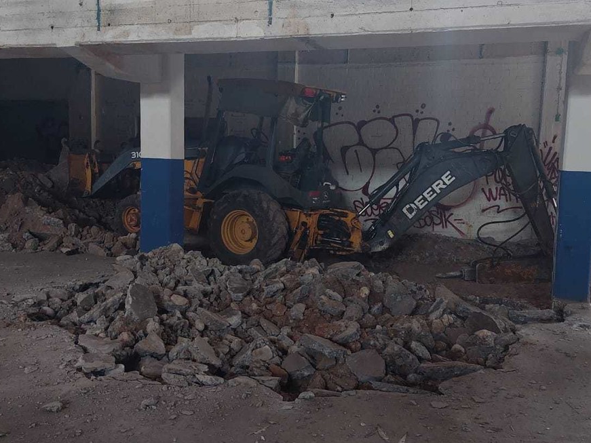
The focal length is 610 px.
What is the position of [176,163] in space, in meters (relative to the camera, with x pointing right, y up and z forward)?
(-1.76, 0.86, 8.95)

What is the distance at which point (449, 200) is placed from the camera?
457 inches

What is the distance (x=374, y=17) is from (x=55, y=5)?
4.07 metres

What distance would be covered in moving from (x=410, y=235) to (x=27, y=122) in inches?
438

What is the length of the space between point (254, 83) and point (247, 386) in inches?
225

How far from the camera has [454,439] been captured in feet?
12.8

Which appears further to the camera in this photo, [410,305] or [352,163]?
[352,163]

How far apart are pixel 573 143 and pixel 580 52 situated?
105 cm

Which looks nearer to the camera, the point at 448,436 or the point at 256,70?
the point at 448,436

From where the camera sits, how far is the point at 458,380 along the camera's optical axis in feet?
15.8

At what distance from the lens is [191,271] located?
21.6 ft

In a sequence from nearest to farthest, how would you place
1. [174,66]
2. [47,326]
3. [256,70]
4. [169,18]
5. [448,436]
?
[448,436], [47,326], [169,18], [174,66], [256,70]

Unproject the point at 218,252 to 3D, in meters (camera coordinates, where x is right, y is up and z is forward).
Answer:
(-1.22, -0.49, 9.54)

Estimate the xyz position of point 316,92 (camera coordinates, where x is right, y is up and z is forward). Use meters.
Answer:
(0.31, 1.93, 9.16)

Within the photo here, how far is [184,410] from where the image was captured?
4220 millimetres

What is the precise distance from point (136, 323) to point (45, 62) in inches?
440

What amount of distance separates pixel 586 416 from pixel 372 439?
1591mm

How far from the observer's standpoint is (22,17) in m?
7.79

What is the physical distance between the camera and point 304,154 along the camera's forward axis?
9715 mm

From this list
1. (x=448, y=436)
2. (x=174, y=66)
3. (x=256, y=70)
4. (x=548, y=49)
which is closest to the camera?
(x=448, y=436)

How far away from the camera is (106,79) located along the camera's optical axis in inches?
565

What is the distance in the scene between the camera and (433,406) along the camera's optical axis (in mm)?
4364
